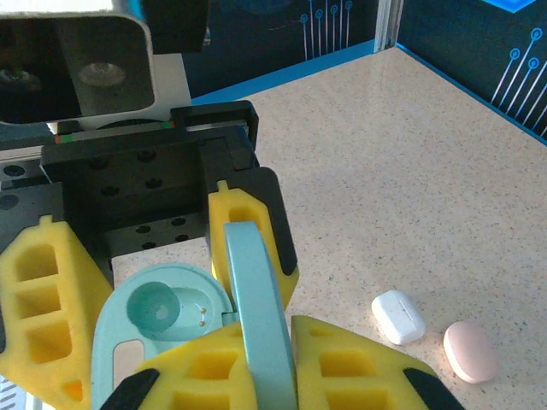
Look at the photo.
Tell me how far it is between point (168, 389) and point (60, 234).
(a) 6.7cm
(b) 28.2cm
(c) 13.8cm
Answer: (a) 6.7cm
From the camera, how far is point (340, 111)?
(a) 196.5cm
(b) 65.3cm
(c) 113.2cm
Answer: (b) 65.3cm
What is the Euclidean distance between point (326, 132) and point (91, 356)?
(a) 57.4cm
(b) 209.5cm
(c) 30.1cm
(d) 109.7cm
Answer: (a) 57.4cm
Tell me the distance from the viewpoint to point (349, 115).
(a) 64.0cm
(b) 33.1cm
(c) 123.7cm
Answer: (a) 64.0cm
Which is closer: point (168, 389), point (326, 132)?
(a) point (168, 389)
(b) point (326, 132)
Answer: (a) point (168, 389)
How far into the scene is point (60, 234), counting from the camera?
(a) 2.6cm
(b) 10.0cm
(c) 5.0cm
Answer: (b) 10.0cm
